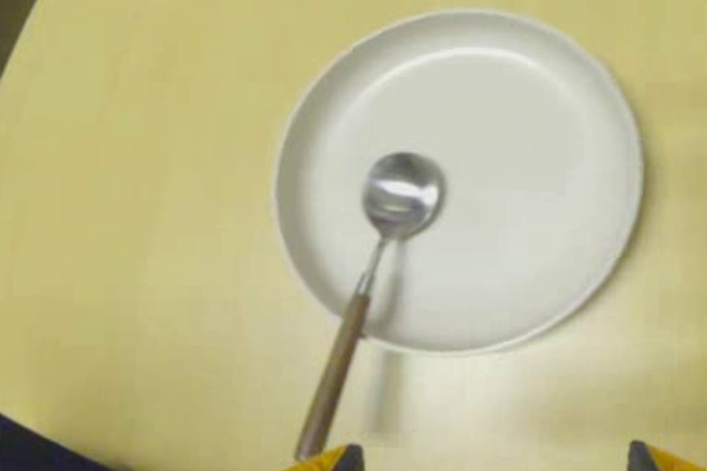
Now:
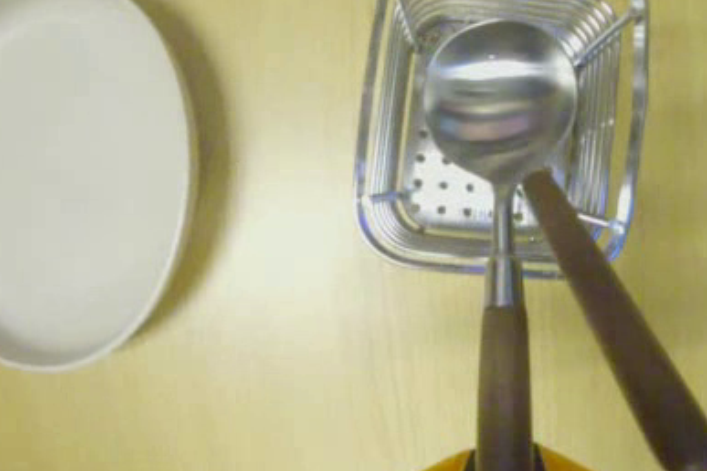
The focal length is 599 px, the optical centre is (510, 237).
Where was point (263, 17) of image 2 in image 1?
[671, 92]
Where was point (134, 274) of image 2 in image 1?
[539, 286]
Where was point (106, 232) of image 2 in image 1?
[512, 247]
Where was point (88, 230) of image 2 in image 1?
[490, 244]
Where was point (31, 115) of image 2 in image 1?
[435, 136]
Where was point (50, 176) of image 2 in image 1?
[452, 191]
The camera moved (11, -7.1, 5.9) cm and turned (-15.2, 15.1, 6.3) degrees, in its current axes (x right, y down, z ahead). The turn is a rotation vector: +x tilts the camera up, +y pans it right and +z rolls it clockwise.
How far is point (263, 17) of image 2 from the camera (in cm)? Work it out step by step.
Match in image 1: (671, 92)
Lens distortion: too large to triangulate
Estimated depth: about 25.1 cm
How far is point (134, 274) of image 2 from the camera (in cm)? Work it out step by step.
Match in image 1: (539, 286)
Lens distortion: too large to triangulate
Estimated depth: about 24.5 cm
